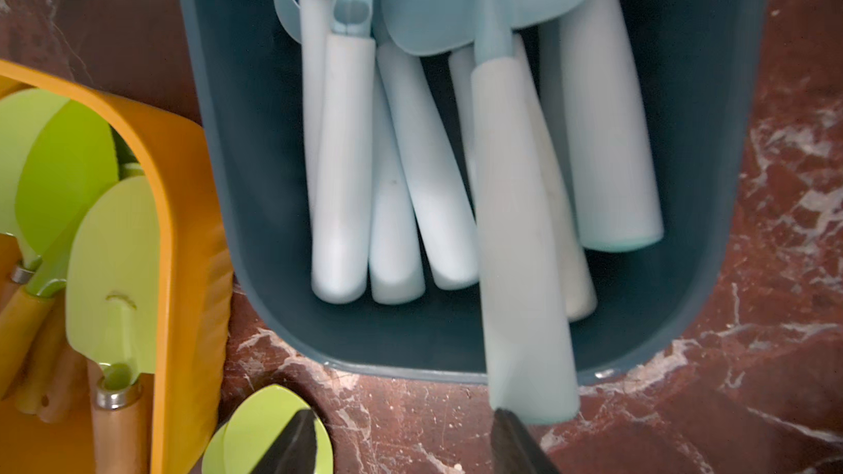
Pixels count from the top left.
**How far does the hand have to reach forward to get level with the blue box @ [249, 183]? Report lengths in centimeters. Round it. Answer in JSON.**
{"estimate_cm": 7}

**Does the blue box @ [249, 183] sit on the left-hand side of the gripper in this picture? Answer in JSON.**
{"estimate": true}

